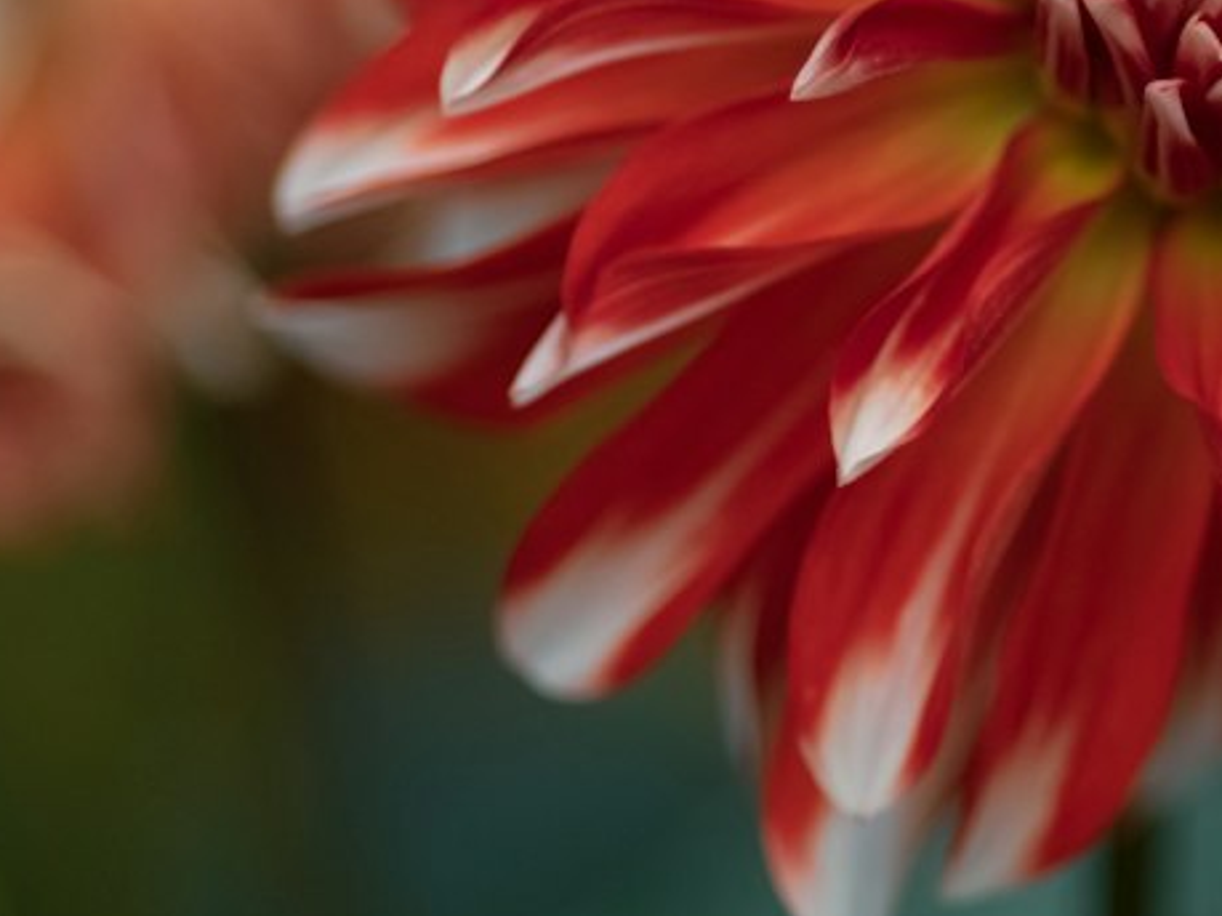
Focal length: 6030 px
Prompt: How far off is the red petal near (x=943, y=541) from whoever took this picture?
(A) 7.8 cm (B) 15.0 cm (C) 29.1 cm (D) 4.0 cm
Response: C

